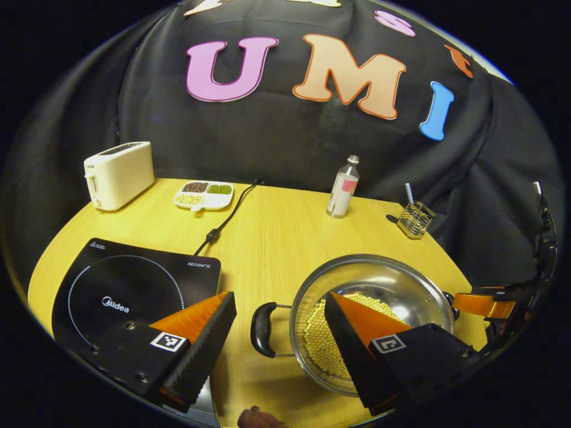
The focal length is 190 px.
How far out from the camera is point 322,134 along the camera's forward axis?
0.539 meters

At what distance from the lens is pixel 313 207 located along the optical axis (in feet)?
1.781

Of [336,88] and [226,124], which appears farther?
[226,124]

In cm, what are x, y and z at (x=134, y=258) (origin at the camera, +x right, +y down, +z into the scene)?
(-22.5, 7.3, 21.2)

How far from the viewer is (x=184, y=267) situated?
0.229m

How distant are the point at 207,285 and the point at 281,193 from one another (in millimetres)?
425

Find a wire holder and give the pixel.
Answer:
(416, 219)

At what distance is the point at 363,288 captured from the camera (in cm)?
26.7

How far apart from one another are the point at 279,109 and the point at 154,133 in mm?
471

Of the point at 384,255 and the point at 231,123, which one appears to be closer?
the point at 384,255

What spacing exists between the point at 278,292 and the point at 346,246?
0.206 m

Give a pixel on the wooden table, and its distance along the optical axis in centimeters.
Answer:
(270,238), 39.8 centimeters

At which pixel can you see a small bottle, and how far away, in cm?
(343, 190), 46.9 cm

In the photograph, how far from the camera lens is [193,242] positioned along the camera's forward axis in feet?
1.119

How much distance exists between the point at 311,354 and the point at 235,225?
32.8 cm

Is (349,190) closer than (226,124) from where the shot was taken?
Yes

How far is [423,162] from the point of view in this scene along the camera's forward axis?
22.90 inches

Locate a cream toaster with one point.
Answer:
(118, 174)

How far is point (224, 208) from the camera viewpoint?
0.464 metres

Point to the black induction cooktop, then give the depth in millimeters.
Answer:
[133,291], 167 millimeters

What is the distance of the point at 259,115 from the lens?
20.09 inches

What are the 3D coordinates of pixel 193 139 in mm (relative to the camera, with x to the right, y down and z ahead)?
(-319, -297, 562)

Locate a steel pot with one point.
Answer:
(377, 279)
